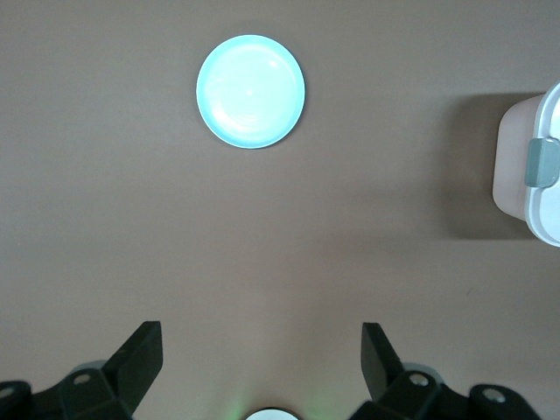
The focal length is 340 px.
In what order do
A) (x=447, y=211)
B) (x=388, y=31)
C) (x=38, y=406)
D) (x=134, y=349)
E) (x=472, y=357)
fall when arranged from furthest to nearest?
(x=472, y=357)
(x=447, y=211)
(x=388, y=31)
(x=134, y=349)
(x=38, y=406)

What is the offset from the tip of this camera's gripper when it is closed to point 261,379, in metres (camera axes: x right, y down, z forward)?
(-0.034, 0.279, 0.531)

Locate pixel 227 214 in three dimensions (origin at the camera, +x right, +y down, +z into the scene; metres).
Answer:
(-0.104, 0.002, 0.633)

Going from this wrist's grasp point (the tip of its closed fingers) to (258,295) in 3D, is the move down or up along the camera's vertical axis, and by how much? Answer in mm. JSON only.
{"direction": "down", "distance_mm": 97}

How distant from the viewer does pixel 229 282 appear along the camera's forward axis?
65.8 cm

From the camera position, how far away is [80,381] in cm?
10.2

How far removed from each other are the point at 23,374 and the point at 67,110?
55.9 cm

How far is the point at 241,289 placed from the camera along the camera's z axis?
2.166 ft

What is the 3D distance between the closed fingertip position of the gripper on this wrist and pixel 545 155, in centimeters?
47.3

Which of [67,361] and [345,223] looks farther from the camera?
[67,361]

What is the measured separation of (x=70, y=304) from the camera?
679 millimetres

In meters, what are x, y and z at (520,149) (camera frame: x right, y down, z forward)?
(0.356, -0.097, 0.504)

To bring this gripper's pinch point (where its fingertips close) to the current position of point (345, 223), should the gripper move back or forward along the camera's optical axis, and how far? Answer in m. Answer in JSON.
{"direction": "forward", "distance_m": 0.465}

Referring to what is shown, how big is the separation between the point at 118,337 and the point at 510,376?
2.617 feet

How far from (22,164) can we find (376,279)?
0.70 metres

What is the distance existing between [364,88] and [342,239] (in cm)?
27.0

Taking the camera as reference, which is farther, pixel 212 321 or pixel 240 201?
pixel 212 321

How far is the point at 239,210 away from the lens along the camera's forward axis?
2.070 ft

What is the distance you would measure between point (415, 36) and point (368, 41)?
0.08 m

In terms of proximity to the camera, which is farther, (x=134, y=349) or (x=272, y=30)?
(x=272, y=30)

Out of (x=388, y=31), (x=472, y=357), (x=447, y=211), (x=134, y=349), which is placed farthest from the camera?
(x=472, y=357)

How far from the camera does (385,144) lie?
0.60m

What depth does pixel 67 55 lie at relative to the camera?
59.0cm

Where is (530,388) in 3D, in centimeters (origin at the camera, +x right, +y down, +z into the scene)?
(50.0, 35.1, 67.9)

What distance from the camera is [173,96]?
1.958 feet

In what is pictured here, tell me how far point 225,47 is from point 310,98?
0.543ft

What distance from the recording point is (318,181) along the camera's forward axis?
0.62 metres
